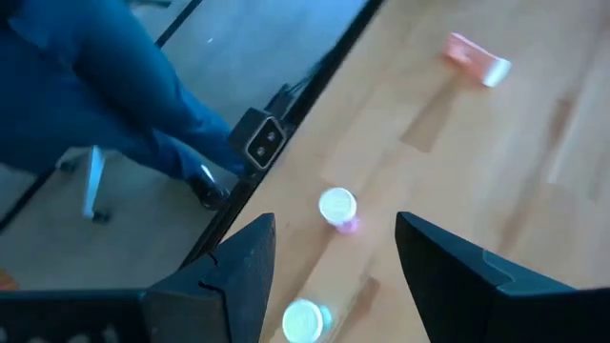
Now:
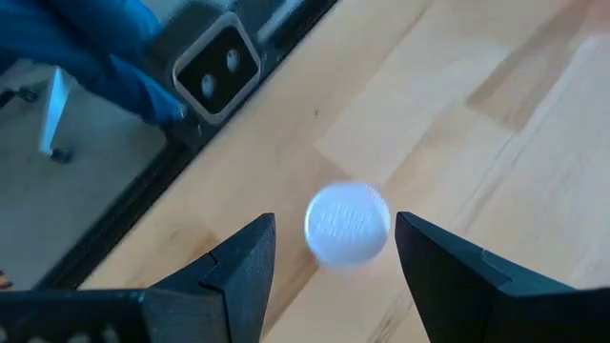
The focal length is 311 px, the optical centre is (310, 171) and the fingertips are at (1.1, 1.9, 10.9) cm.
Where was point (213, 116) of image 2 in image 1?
[263, 168]
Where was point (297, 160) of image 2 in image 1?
[311, 184]
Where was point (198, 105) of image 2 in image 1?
[256, 163]
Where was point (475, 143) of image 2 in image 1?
[406, 161]
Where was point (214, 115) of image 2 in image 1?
[264, 167]
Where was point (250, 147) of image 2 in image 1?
[284, 181]
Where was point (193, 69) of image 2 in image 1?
[253, 144]
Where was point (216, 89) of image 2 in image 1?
[264, 153]
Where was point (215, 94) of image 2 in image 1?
[264, 156]
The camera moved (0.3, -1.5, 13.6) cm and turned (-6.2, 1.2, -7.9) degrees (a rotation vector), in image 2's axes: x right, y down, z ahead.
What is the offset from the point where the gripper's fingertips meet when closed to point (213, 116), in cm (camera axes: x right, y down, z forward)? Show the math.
Same point in image 1: (263, 168)
Lens distortion: small
Without the rotation = (263, 168) rotated by (6.2, -1.2, 7.9) degrees = (259, 127)
Parallax in x = 259 - 213 = 46 px
Pixels from centre = 259 - 310 = -51 px
Depth = (focal length * move right - pixels from centre * move ahead) / parallax = (311 * 0.3 - (-51) * 13.6) / 46 = (93.3 - (-693.6)) / 46 = 786.9 / 46 = 17.1 cm
Right of the camera = (x - centre x) * depth / focal length = (213 - 310) * 17.1 / 311 = -5.3 cm
Down from the camera = (y - centre y) * depth / focal length = (116 - 171) * 17.1 / 311 = -3.0 cm
Offset = (right, down, depth) - fingertips = (-5.3, -3.0, 17.1) - (1.1, 1.9, 10.9) = (-6.4, -4.9, 6.2) cm
Would the fingertips close on that exact spot? no
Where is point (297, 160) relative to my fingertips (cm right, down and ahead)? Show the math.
Same point in image 1: (311, 184)
Lens distortion: small
Without the rotation = (311, 184) rotated by (6.2, -1.2, 7.9) degrees = (305, 150)
Parallax in y = 150 - 160 = -10 px
Pixels from centre = 150 - 171 = -21 px
Depth = (focal length * move down - pixels from centre * move ahead) / parallax = (311 * (-1.5) - (-21) * 13.6) / (-10) = (-466.5 - (-285.6)) / (-10) = -180.9 / (-10) = 18.1 cm
Right of the camera = (x - centre x) * depth / focal length = (297 - 310) * 18.1 / 311 = -0.8 cm
Down from the camera = (y - centre y) * depth / focal length = (160 - 171) * 18.1 / 311 = -0.6 cm
Offset = (right, down, depth) - fingertips = (-0.8, -0.6, 18.1) - (1.1, 1.9, 10.9) = (-1.9, -2.5, 7.2) cm
Would the fingertips close on that exact spot? no
